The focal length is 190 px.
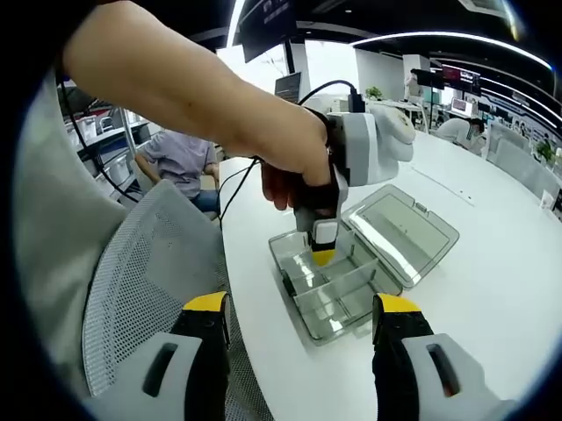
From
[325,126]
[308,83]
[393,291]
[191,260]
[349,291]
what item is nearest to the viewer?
[325,126]

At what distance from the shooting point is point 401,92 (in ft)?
12.696

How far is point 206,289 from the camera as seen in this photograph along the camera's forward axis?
25.1 cm

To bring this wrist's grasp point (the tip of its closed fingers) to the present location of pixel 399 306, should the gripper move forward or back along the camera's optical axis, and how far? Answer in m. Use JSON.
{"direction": "back", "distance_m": 0.043}

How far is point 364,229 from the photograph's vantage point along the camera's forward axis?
0.273 m

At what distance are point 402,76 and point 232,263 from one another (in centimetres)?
613.1

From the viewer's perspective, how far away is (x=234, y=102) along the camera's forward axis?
101mm

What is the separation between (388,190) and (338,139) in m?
0.203

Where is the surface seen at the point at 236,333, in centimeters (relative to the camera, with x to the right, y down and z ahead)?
(-8.1, 16.7, 20.6)

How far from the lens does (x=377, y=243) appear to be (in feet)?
0.811

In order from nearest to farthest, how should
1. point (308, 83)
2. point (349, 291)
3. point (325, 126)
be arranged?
point (325, 126) → point (349, 291) → point (308, 83)

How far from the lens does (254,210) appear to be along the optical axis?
42.2cm

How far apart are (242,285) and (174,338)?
0.719 ft

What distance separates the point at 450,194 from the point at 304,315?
1.576 feet

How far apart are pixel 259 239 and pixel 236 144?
240 millimetres

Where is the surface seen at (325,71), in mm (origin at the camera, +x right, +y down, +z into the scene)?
(736, -3515, 3555)

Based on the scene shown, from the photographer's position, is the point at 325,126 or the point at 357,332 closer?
the point at 325,126

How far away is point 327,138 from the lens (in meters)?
0.156

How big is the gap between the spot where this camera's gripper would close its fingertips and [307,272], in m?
0.145

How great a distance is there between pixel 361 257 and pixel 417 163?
19.86 inches

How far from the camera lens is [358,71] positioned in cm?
357.8

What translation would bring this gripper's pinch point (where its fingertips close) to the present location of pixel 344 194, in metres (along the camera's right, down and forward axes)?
(0.030, -0.071, 0.025)

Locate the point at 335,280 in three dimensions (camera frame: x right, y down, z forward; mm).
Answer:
(45, 75, 195)

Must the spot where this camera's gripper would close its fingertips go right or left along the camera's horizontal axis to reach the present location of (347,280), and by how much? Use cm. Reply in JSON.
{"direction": "right", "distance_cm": 5.0}

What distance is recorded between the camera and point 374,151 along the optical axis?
0.444 ft

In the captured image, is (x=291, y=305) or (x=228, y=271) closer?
(x=291, y=305)

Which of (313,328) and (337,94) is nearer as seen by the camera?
(313,328)
